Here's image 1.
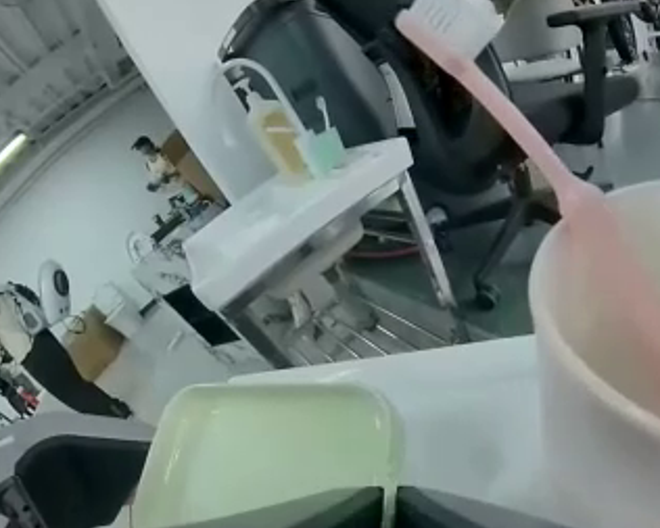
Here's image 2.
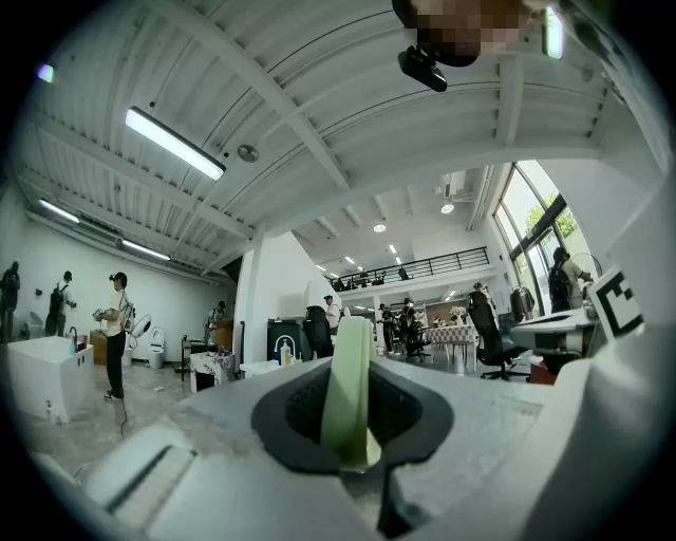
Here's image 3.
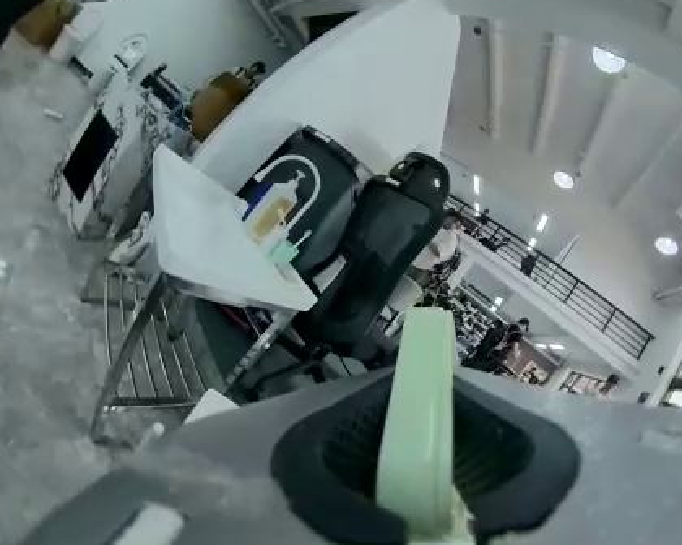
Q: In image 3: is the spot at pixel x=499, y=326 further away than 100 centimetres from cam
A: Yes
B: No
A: A
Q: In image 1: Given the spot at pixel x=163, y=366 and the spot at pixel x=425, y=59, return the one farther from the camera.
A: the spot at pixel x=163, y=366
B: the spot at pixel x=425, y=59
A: A
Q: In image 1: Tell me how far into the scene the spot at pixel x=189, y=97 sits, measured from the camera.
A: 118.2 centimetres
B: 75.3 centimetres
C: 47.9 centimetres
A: A
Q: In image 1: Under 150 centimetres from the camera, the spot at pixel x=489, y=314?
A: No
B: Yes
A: B
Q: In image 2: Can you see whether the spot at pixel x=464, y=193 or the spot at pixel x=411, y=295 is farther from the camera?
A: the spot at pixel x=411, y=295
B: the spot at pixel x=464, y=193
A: A
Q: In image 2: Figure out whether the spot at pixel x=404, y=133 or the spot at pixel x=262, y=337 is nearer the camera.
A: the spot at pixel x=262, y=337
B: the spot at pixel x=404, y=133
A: B
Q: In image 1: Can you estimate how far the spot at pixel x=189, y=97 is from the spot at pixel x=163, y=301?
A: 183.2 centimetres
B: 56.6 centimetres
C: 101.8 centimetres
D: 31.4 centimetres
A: C
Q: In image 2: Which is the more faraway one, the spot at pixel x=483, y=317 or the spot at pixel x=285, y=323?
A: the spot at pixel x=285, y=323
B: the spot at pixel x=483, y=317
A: A
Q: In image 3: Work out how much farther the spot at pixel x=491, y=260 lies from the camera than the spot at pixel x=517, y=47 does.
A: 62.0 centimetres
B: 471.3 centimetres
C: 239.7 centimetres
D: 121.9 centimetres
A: C
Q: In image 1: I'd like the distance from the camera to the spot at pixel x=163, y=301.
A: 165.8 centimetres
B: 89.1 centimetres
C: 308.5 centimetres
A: A
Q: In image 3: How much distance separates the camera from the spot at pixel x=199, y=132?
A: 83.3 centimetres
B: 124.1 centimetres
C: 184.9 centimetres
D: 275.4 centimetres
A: C
